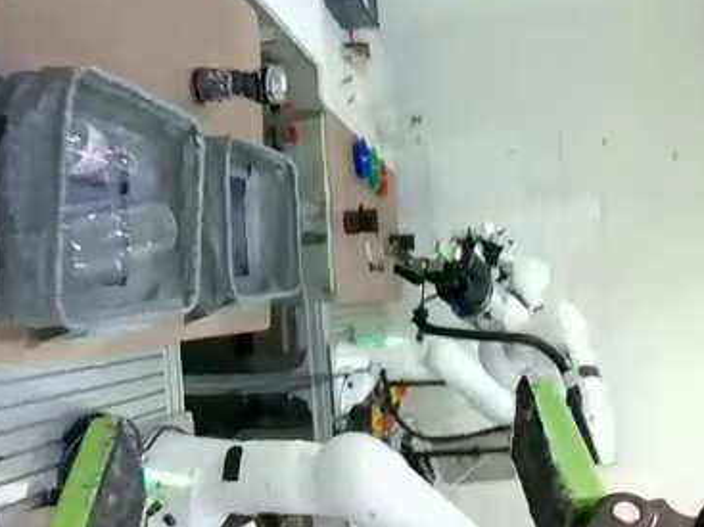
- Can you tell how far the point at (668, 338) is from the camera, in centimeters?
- ~332.1 centimeters
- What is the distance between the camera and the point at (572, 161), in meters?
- ~3.446 meters
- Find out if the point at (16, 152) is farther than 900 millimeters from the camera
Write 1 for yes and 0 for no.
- 0
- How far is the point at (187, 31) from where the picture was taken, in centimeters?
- ~96.2 centimeters
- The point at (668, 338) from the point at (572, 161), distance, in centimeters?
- ~103.6 centimeters
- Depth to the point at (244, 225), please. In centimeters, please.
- ~111.9 centimeters
